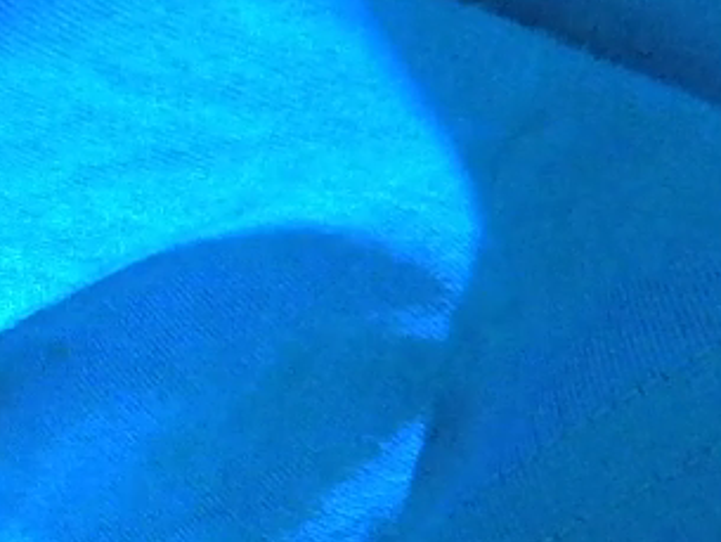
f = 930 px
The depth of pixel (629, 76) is 3.2 inches.
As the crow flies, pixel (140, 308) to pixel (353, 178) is 1.1 inches.
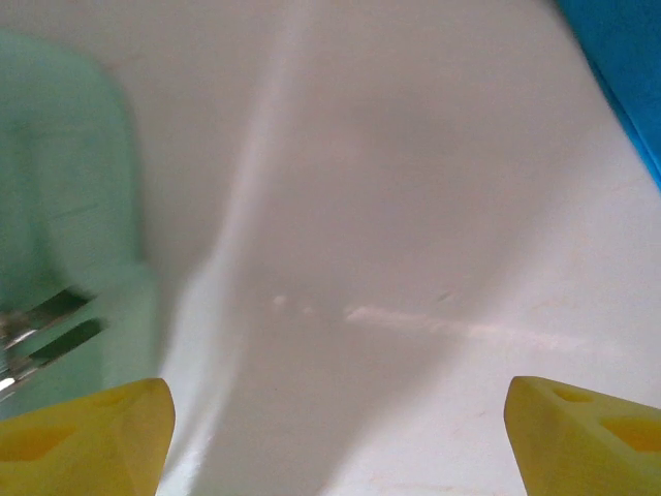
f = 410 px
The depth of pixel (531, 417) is 3.2 inches.
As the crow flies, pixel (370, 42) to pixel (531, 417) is 5.4 inches.
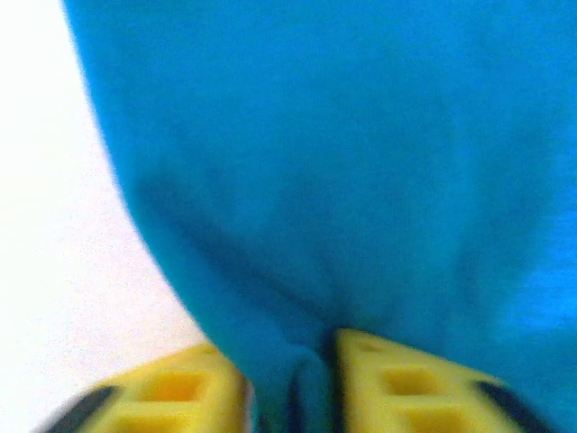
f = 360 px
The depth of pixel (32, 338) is 4.0 inches.
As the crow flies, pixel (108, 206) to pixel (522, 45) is 4.5 inches.
